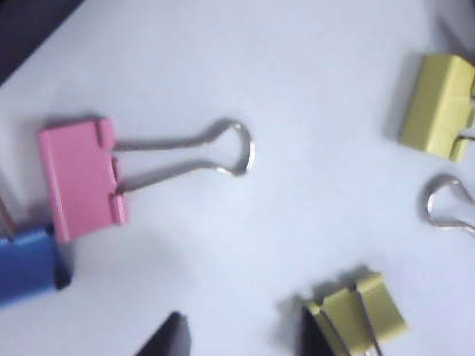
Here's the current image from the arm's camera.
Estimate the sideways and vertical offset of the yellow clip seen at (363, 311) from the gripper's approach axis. 0.026 m to the right, 0.028 m down
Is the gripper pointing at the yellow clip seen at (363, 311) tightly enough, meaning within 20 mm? no
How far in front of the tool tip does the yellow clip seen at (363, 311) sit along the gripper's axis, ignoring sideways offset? 0.027 m
